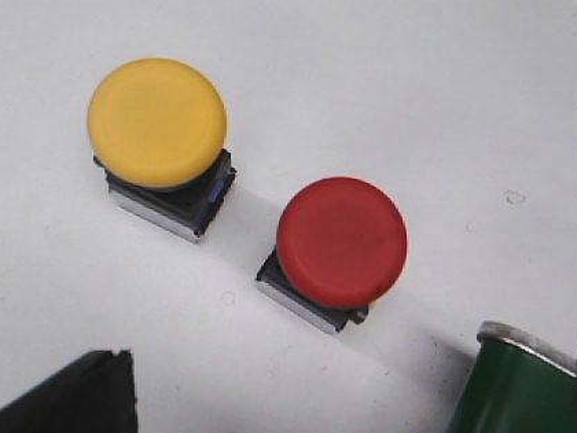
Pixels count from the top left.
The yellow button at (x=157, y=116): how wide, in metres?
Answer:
0.037m.
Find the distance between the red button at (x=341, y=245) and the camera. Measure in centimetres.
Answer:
19.2cm.
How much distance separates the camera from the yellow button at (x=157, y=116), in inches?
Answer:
7.5in.
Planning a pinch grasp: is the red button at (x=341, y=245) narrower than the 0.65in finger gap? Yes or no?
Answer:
No.
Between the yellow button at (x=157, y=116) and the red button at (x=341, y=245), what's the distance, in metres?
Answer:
0.064m.
